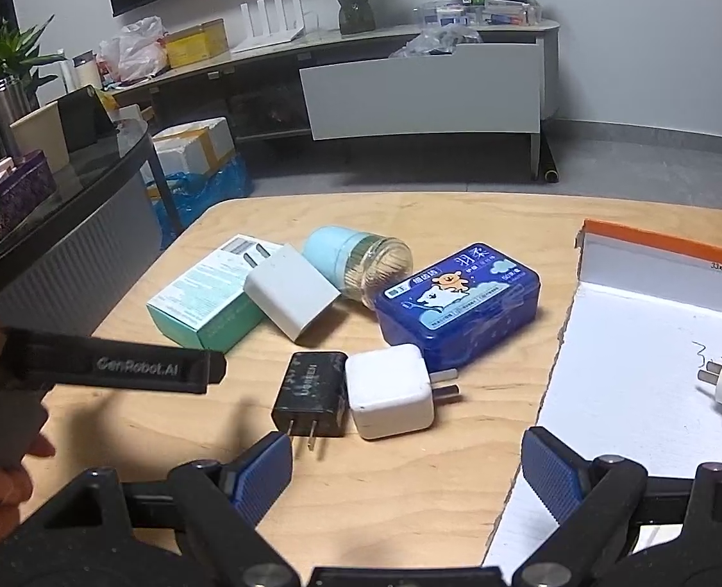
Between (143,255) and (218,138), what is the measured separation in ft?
2.310

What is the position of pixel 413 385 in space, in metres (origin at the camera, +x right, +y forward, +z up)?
(0.025, 0.224, -0.044)

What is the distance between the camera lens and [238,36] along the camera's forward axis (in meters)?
1.486

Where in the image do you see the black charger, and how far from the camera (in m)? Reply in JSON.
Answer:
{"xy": [314, 393], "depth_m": 0.239}

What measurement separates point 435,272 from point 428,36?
0.995 m

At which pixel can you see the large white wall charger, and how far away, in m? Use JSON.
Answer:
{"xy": [292, 294], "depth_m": 0.295}

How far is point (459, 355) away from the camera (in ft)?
0.839

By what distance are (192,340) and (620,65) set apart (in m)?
1.550

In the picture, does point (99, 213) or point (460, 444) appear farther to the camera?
point (99, 213)

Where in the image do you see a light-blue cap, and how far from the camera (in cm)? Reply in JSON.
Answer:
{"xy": [323, 248], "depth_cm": 31.6}

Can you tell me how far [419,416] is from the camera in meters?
0.226

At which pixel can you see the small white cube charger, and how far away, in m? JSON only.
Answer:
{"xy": [391, 399], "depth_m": 0.220}

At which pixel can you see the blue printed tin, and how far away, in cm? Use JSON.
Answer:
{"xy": [458, 303], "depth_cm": 26.0}

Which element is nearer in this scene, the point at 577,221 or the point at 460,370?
the point at 460,370

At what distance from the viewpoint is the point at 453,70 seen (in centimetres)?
101.9

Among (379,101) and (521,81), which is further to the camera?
(379,101)

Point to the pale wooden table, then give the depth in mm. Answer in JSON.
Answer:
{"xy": [404, 489], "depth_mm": 208}

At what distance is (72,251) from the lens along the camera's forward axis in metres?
0.554

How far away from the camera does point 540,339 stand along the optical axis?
27.0cm

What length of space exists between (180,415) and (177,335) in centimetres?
6.3

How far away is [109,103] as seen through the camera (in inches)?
52.49

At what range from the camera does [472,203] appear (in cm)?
41.8

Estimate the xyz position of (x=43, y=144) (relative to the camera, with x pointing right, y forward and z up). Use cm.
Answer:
(-49.0, 59.1, 23.3)
